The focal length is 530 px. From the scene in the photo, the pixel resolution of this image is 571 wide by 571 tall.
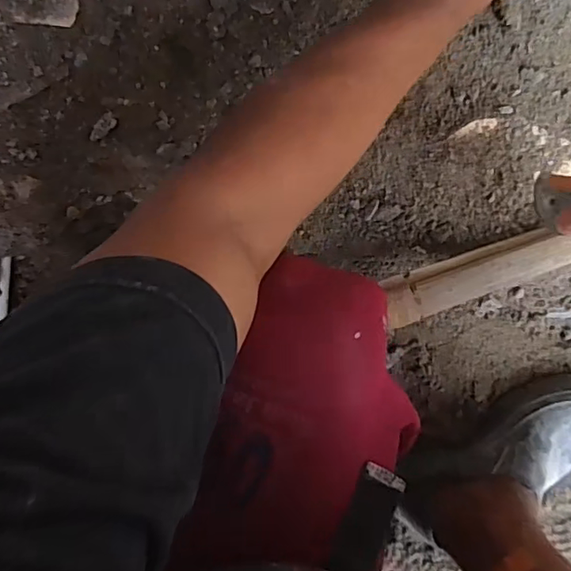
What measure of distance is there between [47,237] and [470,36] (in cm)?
44.1

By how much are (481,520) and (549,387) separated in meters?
0.175

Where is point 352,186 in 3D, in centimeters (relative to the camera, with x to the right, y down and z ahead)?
(6.2, -9.8, 50.6)

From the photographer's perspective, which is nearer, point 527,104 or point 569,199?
point 569,199

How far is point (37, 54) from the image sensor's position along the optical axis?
0.422m

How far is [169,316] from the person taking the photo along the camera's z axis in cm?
20.9

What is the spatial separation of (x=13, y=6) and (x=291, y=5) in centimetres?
24.2

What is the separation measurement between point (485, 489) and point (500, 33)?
0.463m

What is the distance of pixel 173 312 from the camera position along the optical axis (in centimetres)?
21.1

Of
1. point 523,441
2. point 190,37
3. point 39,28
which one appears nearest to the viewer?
point 39,28

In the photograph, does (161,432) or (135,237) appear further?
(135,237)

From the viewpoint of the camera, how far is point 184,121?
0.477 meters

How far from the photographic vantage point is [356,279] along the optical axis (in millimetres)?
336

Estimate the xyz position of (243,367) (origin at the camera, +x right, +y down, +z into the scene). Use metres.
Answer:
(-0.023, 0.040, 0.287)

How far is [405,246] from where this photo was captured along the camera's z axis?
1.739 feet

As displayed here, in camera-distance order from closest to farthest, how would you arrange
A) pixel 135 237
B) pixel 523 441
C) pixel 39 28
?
pixel 135 237, pixel 39 28, pixel 523 441

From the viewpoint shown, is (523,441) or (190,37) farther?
(523,441)

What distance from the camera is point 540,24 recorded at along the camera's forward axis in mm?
492

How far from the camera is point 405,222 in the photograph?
1.686 ft

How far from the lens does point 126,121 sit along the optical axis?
18.18 inches

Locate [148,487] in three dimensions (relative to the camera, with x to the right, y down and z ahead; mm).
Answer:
(-45, 64, 183)

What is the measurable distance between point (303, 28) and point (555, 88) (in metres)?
0.251

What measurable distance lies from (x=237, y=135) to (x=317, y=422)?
0.521ft
